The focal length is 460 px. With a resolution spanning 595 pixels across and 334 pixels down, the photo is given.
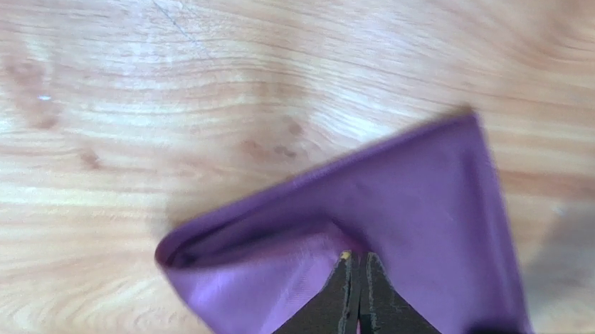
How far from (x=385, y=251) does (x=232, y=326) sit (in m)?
0.08

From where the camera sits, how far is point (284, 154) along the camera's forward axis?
19.6 cm

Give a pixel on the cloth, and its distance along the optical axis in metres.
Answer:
(435, 212), 0.220 metres

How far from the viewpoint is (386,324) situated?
85 mm

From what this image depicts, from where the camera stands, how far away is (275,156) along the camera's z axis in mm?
196

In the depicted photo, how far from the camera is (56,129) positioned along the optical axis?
0.601ft

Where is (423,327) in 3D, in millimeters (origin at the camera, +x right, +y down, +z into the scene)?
(24, 31, 84)

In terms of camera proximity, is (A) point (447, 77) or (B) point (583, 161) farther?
(B) point (583, 161)

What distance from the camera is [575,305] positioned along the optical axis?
270 millimetres

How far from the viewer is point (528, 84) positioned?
0.19 metres

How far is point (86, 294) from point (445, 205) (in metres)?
0.17

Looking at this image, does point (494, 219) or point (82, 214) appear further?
point (494, 219)

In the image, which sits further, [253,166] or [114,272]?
[114,272]

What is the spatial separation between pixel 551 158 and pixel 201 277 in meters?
0.17

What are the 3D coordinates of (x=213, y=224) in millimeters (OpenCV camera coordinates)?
(-36, 26, 210)

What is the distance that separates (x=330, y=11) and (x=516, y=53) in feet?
0.26

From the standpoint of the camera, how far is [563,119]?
0.650 ft

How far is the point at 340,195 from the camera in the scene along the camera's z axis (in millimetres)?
209
